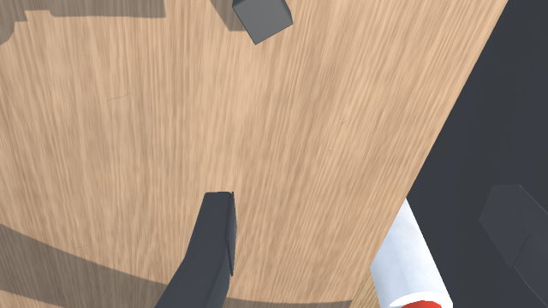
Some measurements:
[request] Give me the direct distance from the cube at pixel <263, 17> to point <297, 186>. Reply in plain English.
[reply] The segment joining the cube at pixel <263, 17> and point <297, 186> has a length of 0.184 metres.
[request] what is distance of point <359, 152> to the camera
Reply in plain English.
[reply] Measured from the camera, point <359, 152> is 0.365 metres away.
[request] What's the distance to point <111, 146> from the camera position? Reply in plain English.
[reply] The camera depth at point <111, 146> is 0.352 metres.
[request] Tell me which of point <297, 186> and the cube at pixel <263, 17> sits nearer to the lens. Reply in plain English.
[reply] Depth-wise, of point <297, 186> and the cube at pixel <263, 17>, the nearer is the cube at pixel <263, 17>.
